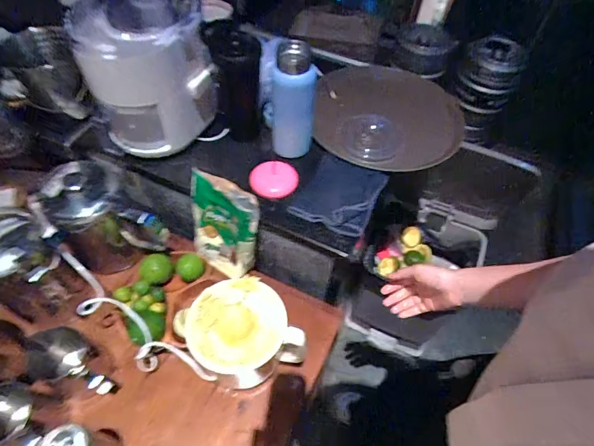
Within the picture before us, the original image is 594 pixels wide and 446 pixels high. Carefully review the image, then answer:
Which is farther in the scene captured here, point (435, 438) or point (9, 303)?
point (435, 438)

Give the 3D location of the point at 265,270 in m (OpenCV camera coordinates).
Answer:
(-0.064, 0.095, 0.760)

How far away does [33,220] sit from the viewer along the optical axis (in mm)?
565

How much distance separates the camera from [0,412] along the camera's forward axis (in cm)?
50.7

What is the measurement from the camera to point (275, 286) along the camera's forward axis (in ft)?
2.31

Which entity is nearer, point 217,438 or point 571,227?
point 217,438

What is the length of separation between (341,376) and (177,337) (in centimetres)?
75.3

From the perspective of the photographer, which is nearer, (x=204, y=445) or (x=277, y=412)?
(x=204, y=445)

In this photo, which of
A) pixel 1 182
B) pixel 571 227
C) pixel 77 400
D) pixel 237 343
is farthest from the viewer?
pixel 571 227

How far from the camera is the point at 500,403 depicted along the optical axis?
0.26 m

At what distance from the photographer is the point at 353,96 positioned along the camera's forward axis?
0.81 m

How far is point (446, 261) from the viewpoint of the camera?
1.12 meters

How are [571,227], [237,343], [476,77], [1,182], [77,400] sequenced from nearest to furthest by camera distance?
[237,343]
[77,400]
[1,182]
[571,227]
[476,77]

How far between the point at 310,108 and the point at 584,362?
1.949 feet

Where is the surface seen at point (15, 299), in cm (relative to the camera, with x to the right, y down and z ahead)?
(-44.0, 11.9, 58.8)

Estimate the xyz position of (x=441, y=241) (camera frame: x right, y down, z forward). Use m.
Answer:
(0.434, 0.055, 1.127)

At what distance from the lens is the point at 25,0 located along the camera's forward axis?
68.2 centimetres

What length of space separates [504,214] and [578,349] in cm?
96.3

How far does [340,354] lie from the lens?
126.0 centimetres

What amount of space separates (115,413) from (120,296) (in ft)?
0.60

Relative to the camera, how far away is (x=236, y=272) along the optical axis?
28.96 inches

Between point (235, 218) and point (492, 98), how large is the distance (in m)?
1.08

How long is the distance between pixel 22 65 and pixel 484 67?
1220 millimetres
